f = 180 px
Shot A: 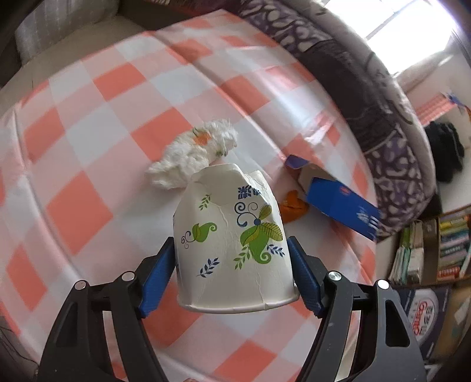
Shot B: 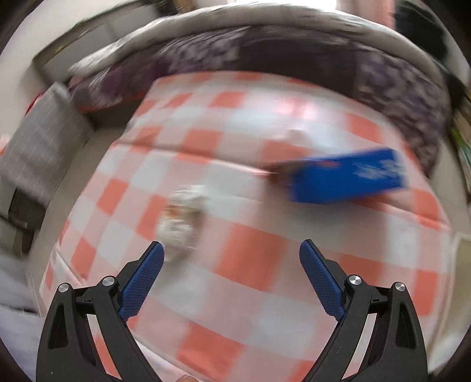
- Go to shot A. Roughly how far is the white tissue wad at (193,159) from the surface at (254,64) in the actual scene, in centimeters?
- 21 cm.
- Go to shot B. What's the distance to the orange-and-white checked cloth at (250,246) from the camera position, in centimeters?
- 17 cm.
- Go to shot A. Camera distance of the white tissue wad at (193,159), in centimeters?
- 14 cm.
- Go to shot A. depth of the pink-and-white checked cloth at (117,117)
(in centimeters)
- 15 cm.
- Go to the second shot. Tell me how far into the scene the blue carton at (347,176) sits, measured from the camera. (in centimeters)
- 13 cm.
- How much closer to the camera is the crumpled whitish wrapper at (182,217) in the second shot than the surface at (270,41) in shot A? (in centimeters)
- 12 cm.
